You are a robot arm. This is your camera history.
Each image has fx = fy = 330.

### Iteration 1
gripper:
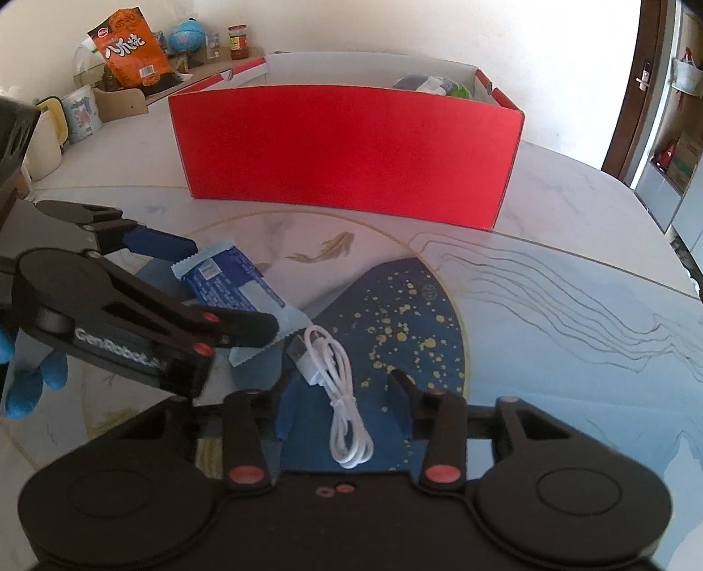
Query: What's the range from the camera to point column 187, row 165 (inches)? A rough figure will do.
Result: approximately 10in
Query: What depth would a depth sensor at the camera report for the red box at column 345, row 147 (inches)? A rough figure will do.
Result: approximately 9in
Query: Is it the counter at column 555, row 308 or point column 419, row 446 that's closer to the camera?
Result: point column 419, row 446

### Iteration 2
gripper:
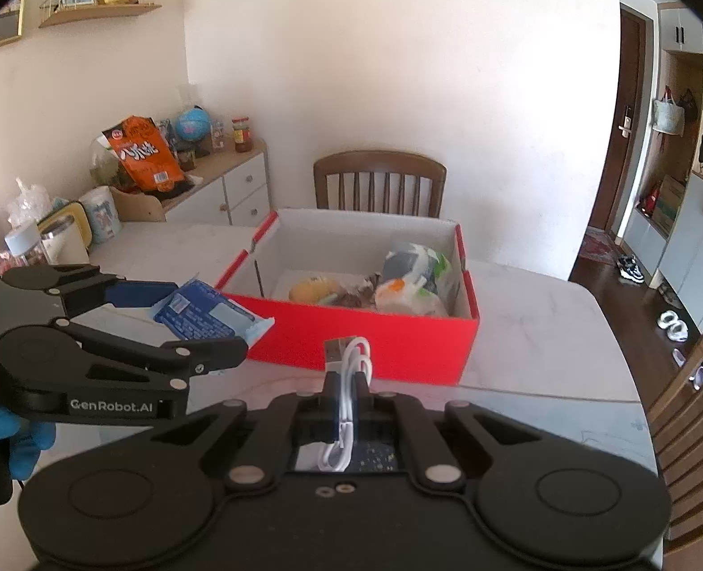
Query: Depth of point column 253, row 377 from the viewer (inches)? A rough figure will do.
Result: approximately 15in

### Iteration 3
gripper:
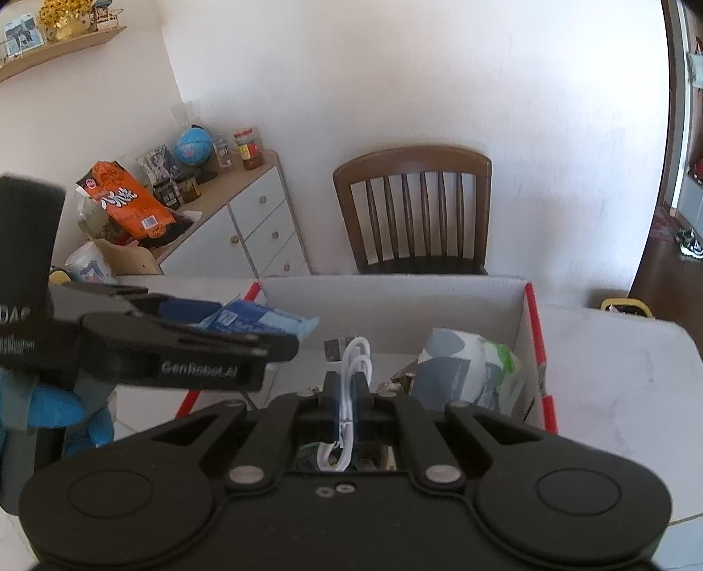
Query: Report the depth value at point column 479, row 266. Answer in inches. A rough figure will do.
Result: approximately 38in
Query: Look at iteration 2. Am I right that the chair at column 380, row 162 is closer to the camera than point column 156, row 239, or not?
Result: nope
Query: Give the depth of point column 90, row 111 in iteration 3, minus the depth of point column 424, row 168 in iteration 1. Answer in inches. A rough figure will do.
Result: 17in
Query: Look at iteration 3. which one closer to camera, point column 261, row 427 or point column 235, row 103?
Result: point column 261, row 427
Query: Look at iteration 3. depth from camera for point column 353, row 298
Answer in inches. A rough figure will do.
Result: approximately 13in
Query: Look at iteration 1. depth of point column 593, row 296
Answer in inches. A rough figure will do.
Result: approximately 8in
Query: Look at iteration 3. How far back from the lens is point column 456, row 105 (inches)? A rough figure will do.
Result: approximately 31in
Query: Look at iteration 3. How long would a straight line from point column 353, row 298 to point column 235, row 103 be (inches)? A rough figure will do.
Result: approximately 38in
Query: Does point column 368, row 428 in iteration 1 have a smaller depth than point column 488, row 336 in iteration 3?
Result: yep
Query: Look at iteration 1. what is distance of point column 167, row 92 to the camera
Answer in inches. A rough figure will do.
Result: approximately 25in
